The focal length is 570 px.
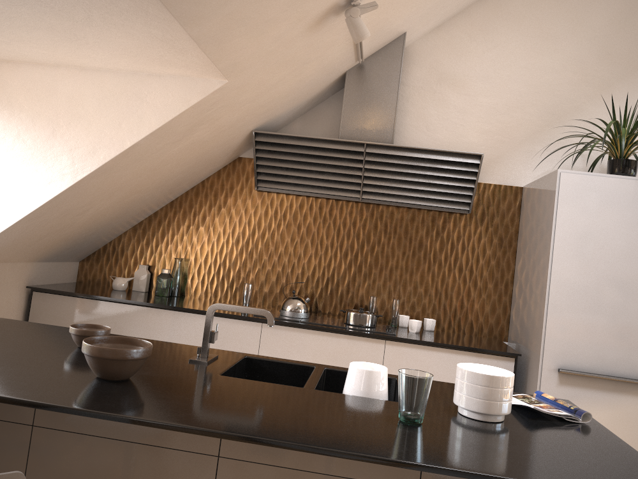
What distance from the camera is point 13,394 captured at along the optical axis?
148cm

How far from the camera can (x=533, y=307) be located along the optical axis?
3.37 m

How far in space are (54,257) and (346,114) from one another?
2199mm

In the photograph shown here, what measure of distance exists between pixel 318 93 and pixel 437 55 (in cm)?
93

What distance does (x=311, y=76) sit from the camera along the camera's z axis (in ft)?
11.5

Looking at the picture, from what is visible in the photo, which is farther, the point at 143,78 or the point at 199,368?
the point at 143,78

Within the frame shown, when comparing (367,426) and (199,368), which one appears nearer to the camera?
(367,426)

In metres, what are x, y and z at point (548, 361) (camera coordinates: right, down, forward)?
(1.27, 0.67, 3.14)

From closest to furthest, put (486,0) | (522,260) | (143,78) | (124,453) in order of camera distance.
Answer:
(124,453), (143,78), (522,260), (486,0)

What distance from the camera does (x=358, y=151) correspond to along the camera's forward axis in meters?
3.75

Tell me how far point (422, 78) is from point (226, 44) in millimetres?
1931

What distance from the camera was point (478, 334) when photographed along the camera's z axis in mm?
3944

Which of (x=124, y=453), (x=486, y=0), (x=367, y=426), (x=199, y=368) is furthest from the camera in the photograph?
(x=486, y=0)

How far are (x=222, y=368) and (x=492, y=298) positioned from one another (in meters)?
2.44

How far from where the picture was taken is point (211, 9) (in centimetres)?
221

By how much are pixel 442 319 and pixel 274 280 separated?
4.00ft

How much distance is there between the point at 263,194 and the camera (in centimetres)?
414

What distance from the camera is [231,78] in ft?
9.46

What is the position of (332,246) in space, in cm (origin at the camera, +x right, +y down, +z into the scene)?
(9, 5, 407)

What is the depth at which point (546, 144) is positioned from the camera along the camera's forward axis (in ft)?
12.9

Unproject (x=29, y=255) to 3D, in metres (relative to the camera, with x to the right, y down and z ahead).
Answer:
(-1.81, 0.10, 3.54)

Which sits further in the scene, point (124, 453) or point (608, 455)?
point (124, 453)

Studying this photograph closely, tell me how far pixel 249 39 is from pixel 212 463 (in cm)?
183
